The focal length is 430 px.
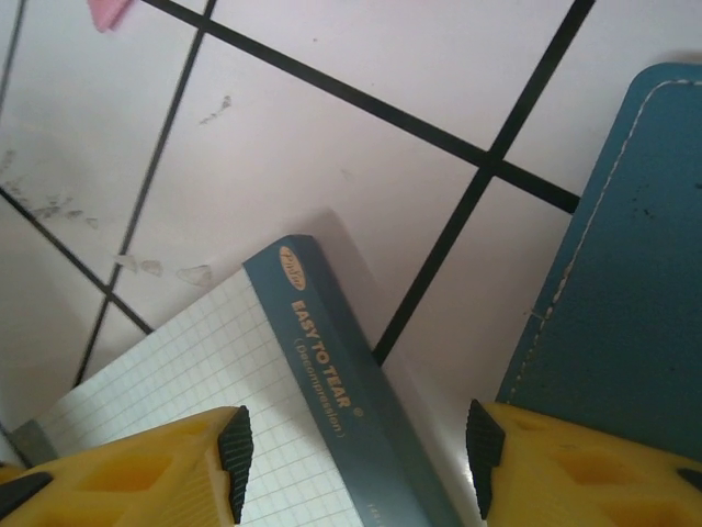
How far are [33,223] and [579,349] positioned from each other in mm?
206

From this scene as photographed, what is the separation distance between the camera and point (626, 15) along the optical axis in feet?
0.278

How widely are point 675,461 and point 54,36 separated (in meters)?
0.228

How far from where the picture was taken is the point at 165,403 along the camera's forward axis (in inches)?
5.36

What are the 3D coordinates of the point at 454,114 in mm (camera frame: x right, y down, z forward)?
(24, -36, 101)

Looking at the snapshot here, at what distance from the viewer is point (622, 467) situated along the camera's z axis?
2.57 inches

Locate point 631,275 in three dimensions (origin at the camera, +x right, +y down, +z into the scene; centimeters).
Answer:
(5.3, 0.1, 8.1)

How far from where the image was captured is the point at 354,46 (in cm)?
11.1

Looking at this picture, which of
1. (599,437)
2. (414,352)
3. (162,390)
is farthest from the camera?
(162,390)

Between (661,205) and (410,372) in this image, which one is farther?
(410,372)

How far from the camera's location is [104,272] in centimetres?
16.1

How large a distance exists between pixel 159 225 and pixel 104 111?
0.164 feet

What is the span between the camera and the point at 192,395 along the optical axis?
130mm

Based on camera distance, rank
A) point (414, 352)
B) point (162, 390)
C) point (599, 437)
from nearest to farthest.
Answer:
point (599, 437) < point (414, 352) < point (162, 390)

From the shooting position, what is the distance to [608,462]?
6.8 centimetres

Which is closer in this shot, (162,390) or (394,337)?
(394,337)

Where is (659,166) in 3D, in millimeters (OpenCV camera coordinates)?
(56, -18, 77)

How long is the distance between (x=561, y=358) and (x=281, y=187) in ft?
0.273

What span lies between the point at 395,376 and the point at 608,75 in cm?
8.1

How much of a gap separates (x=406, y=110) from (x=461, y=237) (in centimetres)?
3.4

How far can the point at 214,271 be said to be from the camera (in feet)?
0.446

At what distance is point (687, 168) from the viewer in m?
0.075

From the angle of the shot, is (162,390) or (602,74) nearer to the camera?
(602,74)
